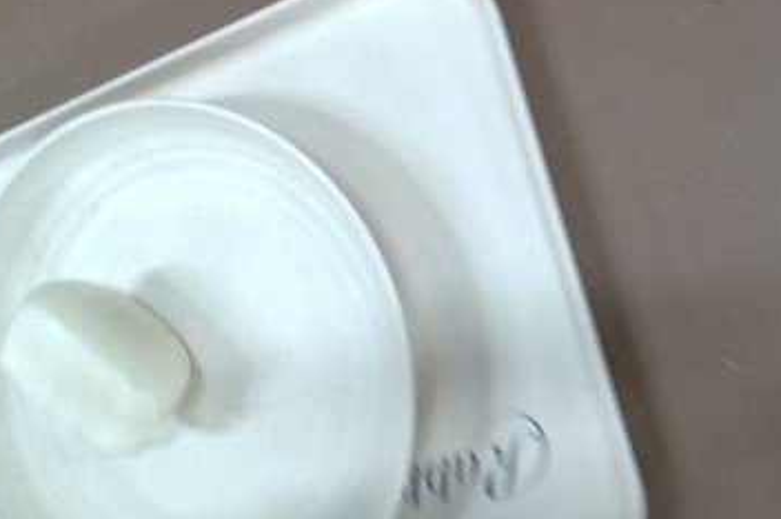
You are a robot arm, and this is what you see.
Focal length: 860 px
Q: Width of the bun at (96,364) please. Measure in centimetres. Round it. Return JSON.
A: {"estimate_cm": 6}
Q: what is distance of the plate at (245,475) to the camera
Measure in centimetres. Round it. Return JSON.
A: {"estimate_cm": 32}
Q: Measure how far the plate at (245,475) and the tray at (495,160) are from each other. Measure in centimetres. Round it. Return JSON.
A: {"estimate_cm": 15}
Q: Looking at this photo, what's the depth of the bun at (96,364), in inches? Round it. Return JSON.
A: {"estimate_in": 11}
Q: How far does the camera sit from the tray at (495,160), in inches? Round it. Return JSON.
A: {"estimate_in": 11}
